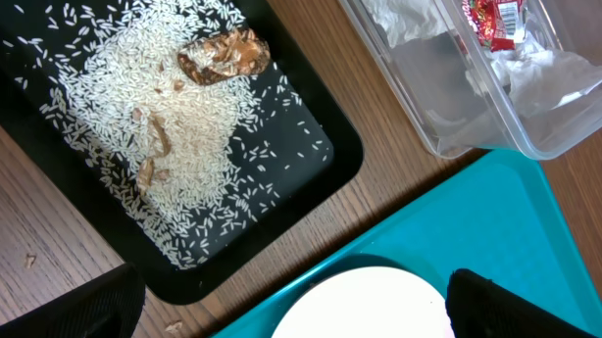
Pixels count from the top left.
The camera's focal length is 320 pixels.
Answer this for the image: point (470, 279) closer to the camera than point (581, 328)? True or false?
true
